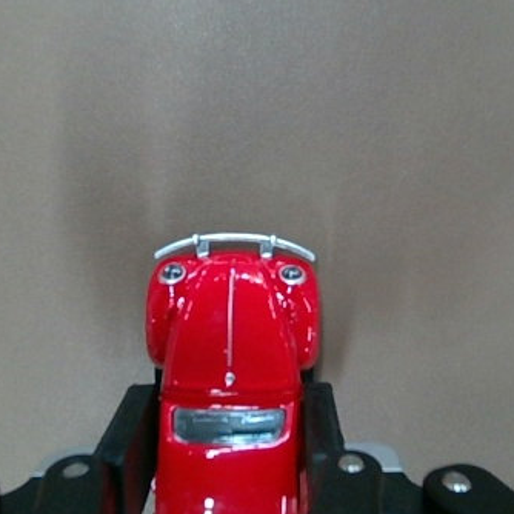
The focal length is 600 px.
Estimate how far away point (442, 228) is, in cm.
16.4
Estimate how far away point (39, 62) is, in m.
0.162
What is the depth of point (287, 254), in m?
0.164
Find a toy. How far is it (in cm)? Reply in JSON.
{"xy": [234, 423], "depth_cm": 13.5}
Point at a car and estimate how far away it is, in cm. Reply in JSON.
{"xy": [234, 311], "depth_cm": 14.2}
